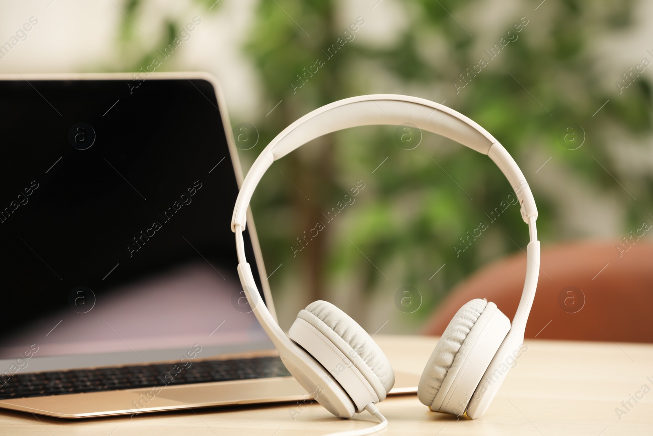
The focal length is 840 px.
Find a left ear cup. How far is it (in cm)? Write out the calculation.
Position in the image: (343, 352)
Endpoints: (303, 310), (385, 395)
Size in the image = √((385 − 303)² + (395 − 310)²) = 118 px
True size ≈ 6.5 cm
Distance from the camera = focal length × true size ÷ size in the image = 840 × 6.5 ÷ 118 = 46.3 cm
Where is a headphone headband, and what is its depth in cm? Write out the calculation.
Position in the image: (388, 115)
Endpoints: (249, 170), (524, 177)
Size in the image = √((524 − 249)² + (177 − 170)²) = 275 px
True size ≈ 16.4 cm
Distance from the camera = focal length × true size ÷ size in the image = 840 × 16.4 ÷ 275 = 50.1 cm
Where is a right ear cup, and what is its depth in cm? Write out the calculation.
Position in the image: (463, 356)
Endpoints: (433, 408), (493, 302)
Size in the image = √((493 − 433)² + (408 − 302)²) = 122 px
True size ≈ 6.6 cm
Distance from the camera = focal length × true size ÷ size in the image = 840 × 6.6 ÷ 122 = 45.4 cm
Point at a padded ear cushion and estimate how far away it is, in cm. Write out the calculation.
Position in the image: (449, 349)
Endpoints: (420, 400), (477, 298)
Size in the image = √((477 − 420)² + (400 − 298)²) = 117 px
True size ≈ 6.4 cm
Distance from the camera = focal length × true size ÷ size in the image = 840 × 6.4 ÷ 117 = 45.9 cm
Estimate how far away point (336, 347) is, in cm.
46.1
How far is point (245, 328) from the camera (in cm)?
63.9
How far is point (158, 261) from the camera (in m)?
0.63
